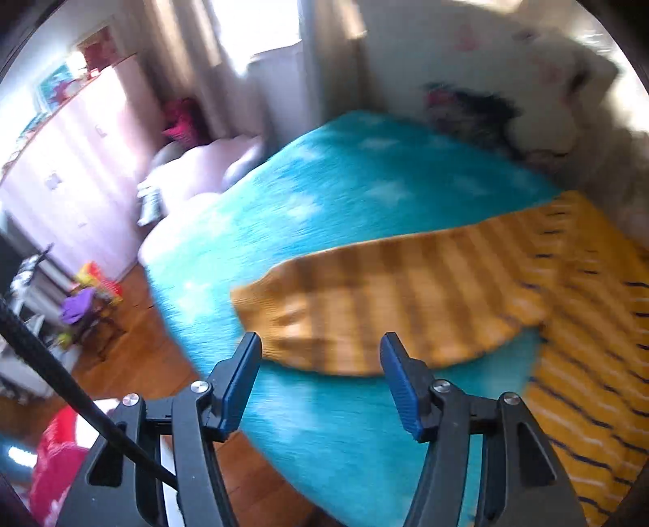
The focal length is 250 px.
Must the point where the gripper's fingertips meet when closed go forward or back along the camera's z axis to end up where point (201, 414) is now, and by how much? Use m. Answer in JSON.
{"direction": "back", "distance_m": 0.067}

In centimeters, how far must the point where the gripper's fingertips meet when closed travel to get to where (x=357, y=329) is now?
7.0

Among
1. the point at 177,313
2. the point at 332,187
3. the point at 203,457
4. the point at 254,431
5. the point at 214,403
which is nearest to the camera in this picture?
the point at 203,457

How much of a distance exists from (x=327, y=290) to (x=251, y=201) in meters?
0.182

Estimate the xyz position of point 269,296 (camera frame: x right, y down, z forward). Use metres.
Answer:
(-0.045, 0.021, 0.216)

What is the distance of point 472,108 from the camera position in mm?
247

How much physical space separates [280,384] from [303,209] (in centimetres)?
19.6

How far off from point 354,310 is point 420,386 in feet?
0.430

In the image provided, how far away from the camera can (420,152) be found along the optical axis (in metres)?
0.311

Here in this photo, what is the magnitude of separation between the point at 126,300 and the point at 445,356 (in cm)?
155.1

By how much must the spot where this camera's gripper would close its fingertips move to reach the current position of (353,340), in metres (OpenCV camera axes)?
(0.025, 0.018, 0.058)

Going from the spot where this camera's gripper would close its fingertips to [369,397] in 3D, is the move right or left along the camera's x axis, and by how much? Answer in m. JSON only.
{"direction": "right", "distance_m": 0.037}

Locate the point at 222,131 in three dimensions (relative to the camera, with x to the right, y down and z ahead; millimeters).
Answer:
(-378, -540, 790)

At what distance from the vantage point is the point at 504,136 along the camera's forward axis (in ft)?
0.841

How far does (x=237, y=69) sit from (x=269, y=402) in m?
0.744

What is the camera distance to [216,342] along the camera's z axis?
0.217 metres

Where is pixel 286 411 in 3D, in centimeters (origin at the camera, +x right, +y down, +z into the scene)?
(-2.7, 11.0, 17.4)

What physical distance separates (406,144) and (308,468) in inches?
16.23

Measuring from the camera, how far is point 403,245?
221mm

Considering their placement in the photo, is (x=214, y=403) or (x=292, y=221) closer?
(x=214, y=403)

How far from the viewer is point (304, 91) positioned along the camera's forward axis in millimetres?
380

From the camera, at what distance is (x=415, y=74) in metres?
0.252

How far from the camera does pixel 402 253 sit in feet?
0.719

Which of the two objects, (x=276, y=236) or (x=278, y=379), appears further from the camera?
(x=276, y=236)

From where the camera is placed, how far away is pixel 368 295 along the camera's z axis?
0.208m

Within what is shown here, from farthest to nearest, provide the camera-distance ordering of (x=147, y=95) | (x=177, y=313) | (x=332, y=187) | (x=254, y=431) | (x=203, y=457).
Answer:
(x=147, y=95) > (x=332, y=187) > (x=177, y=313) > (x=254, y=431) > (x=203, y=457)

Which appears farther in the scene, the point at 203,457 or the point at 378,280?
the point at 378,280
